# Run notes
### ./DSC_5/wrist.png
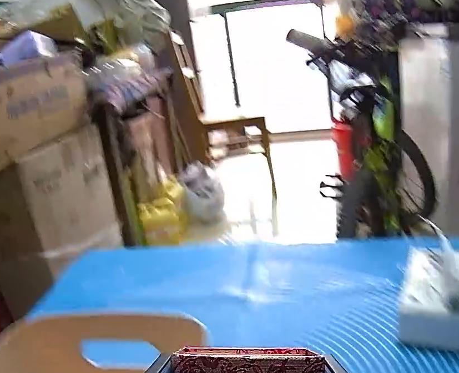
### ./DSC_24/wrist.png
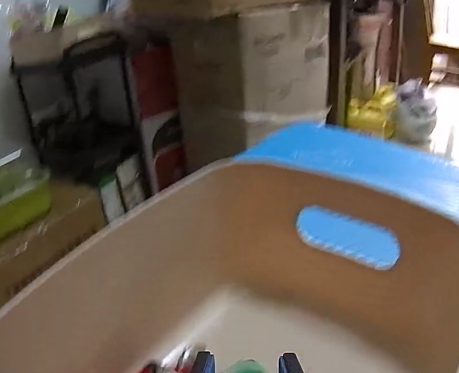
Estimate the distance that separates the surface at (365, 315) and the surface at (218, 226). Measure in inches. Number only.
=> 5.2
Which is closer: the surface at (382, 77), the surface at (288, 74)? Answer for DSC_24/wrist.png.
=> surface at (288, 74)
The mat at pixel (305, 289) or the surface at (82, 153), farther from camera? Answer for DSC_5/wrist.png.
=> surface at (82, 153)
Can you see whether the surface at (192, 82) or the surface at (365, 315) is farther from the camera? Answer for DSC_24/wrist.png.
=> surface at (192, 82)
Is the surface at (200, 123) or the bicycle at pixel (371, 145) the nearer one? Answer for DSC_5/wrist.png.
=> bicycle at pixel (371, 145)
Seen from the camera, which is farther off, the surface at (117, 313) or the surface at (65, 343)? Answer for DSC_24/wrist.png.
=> surface at (117, 313)
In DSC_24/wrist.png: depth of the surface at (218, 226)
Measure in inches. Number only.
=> 12.6
